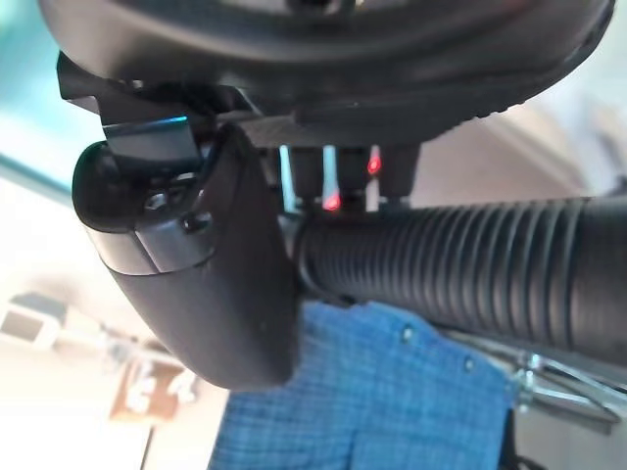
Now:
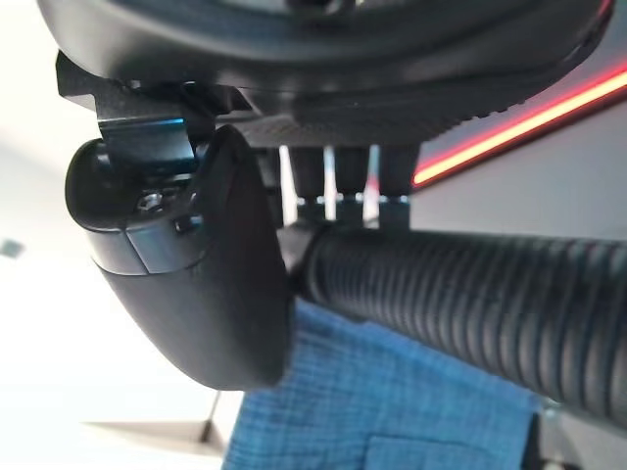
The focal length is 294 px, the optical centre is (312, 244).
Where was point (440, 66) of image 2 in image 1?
on the gripper
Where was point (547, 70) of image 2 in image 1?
on the gripper
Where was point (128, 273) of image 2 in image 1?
on the gripper
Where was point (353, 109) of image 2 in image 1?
on the gripper
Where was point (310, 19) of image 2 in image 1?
on the gripper
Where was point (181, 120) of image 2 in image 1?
on the gripper
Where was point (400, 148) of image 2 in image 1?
on the gripper
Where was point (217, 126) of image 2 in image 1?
on the gripper
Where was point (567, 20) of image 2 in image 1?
on the gripper
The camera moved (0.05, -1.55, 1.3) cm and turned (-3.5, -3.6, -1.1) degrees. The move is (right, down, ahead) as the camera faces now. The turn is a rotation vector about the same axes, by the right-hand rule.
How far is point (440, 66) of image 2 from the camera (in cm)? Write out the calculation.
Same point in image 1: it moves with the camera, so can't triangulate
Depth by eye ≈ 5.0 cm
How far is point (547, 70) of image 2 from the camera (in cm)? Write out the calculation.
Same point in image 1: it moves with the camera, so can't triangulate
Depth by eye ≈ 5.2 cm
